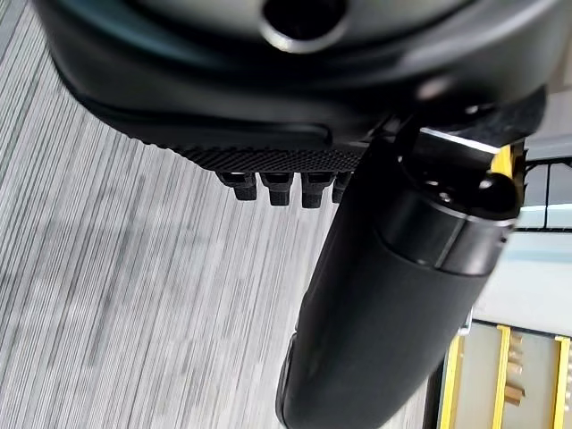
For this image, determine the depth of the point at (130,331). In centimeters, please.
Looks like 63.2 centimeters.

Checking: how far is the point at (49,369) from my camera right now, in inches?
Looks like 20.6 inches.

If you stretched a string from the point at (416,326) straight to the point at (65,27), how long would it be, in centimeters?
Roughly 8.8 centimeters in a straight line.

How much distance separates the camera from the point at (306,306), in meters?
Close to 0.082 meters.

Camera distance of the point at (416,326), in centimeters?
About 6.3 centimeters from the camera.

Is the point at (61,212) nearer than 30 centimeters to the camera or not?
No.

